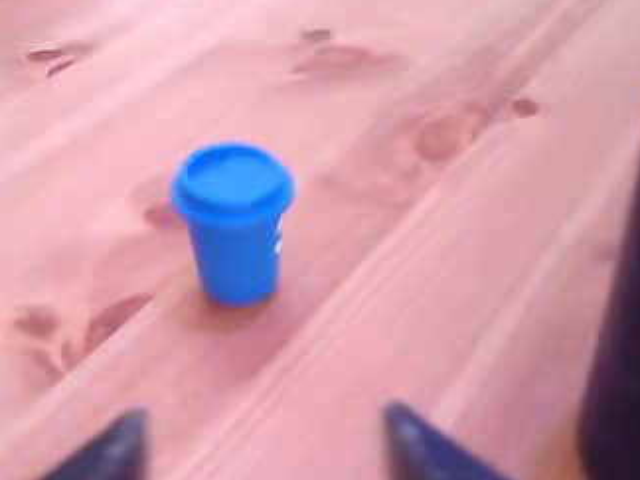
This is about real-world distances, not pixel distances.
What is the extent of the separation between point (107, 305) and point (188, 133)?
10.5 cm

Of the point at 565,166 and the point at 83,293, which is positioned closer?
the point at 83,293

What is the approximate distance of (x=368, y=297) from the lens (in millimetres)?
279

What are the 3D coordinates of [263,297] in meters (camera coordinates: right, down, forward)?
(-0.018, 0.018, 0.279)

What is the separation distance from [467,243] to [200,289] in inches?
3.52

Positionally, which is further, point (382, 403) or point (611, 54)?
point (611, 54)

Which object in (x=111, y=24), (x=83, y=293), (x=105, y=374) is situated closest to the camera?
(x=105, y=374)

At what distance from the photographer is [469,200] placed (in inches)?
12.58

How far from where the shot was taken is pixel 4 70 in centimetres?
40.1

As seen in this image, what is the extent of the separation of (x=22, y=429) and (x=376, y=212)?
0.461 feet

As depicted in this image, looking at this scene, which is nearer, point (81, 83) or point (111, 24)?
point (81, 83)

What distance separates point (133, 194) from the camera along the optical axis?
323 millimetres

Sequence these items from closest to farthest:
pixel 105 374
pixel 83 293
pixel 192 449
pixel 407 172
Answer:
pixel 192 449 < pixel 105 374 < pixel 83 293 < pixel 407 172

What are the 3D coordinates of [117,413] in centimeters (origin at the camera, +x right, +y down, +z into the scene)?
(-5.6, 4.8, 24.1)

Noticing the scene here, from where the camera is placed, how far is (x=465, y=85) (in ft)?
1.257

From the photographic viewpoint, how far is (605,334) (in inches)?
8.30

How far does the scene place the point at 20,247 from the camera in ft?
0.980

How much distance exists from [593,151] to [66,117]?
209mm

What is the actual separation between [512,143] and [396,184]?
5.2 cm

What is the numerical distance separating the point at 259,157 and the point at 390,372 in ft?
0.243

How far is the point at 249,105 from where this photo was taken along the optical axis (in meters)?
0.374

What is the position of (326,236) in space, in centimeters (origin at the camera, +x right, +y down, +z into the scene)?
(0.2, -0.1, 30.4)

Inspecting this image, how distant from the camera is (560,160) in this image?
33.8 centimetres
